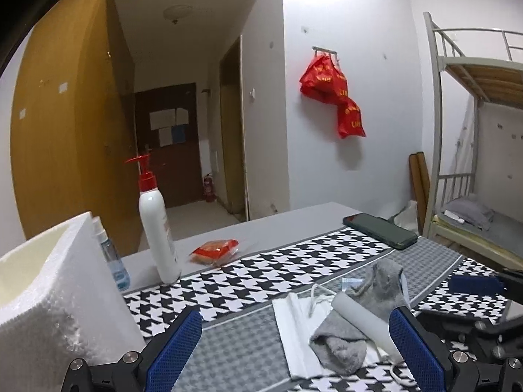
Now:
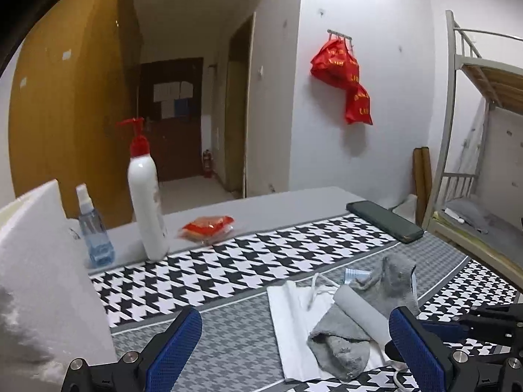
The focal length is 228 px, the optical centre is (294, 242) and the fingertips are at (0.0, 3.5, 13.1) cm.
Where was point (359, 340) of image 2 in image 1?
[356, 340]
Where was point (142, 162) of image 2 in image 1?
[151, 195]
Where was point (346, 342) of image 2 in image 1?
[343, 341]
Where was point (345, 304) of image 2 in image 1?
[341, 309]
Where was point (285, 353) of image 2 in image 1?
[290, 355]
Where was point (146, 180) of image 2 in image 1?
[156, 211]
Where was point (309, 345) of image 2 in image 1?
[311, 347]
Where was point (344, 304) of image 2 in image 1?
[341, 309]
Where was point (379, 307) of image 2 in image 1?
[373, 310]
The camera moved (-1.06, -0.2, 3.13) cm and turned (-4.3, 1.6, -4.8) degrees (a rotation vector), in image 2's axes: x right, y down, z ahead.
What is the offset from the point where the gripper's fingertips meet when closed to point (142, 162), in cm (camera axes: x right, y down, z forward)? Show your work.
Same point in image 1: (151, 195)
Lens distortion: too large to triangulate
Depth by eye ≈ 22.7 cm
Right of the camera ≈ -19.3 cm
Down from the camera ≈ -10.1 cm
From the fingertips = (right, down, depth) − fingertips = (-19.3, -10.1, 22.7) − (0.0, 3.5, 13.1) = (-19.3, -13.6, 9.6) cm
Would the fingertips close on that exact spot? no
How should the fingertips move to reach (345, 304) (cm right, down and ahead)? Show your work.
Same point in image 1: (341, 309)
Lens distortion: small
With the camera's turn undone = (341, 309) rotated by (4.3, -1.6, 4.8) degrees = (329, 294)
Disparity in x = 329 − 345 = -16 px
Pixels from centre = 329 − 294 = 35 px
Depth = (focal length × move right − pixels from centre × move ahead) / disparity = (228 × (-1.06) − 35 × 3.13) / (-16) = (-241.68 − 109.55) / (-16) = -351.23 / (-16) = 22.0 cm
Right of the camera ≈ 5.1 cm
Down from the camera ≈ 6.2 cm
From the fingertips = (right, down, depth) − fingertips = (5.1, 6.2, 22.0) − (0.0, 3.5, 13.1) = (5.1, 2.7, 8.9) cm
Would the fingertips close on that exact spot? no
